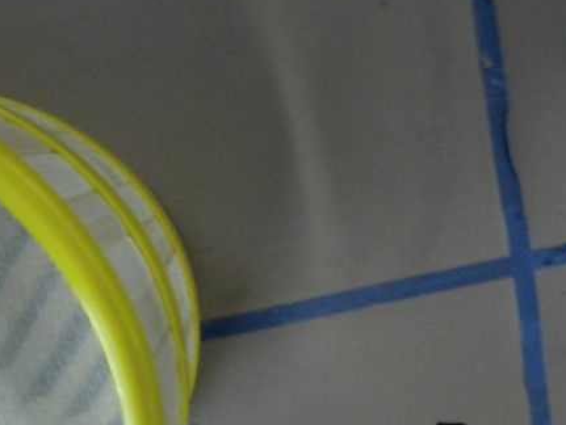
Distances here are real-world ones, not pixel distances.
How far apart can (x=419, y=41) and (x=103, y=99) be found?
139mm

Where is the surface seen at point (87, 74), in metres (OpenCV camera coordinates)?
(-0.084, -0.060, 0.262)

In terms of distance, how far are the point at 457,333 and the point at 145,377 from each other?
174 mm

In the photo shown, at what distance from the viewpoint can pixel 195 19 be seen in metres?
0.261

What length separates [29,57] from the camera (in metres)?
0.260

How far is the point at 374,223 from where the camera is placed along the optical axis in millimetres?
275

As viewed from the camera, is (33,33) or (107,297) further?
(33,33)

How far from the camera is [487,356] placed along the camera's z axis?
286 mm

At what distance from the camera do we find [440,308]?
0.282 m

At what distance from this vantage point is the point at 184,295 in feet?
0.816

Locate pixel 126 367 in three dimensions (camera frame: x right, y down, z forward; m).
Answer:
(-0.040, 0.039, 0.152)

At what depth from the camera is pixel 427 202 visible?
275 millimetres

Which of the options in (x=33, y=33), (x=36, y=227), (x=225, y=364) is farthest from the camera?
(x=225, y=364)

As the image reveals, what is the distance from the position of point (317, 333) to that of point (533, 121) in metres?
0.137

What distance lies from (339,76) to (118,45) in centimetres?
9.6

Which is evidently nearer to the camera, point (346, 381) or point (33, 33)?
point (33, 33)

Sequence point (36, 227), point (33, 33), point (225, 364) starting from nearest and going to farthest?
point (36, 227), point (33, 33), point (225, 364)

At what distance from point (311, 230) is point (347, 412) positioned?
3.53 inches

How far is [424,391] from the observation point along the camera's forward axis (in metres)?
0.287

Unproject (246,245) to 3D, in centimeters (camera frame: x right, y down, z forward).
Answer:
(-1.7, 1.5, 27.4)

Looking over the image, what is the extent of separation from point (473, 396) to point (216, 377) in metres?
0.123

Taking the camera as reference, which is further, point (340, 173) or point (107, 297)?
point (340, 173)

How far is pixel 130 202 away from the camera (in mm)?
232
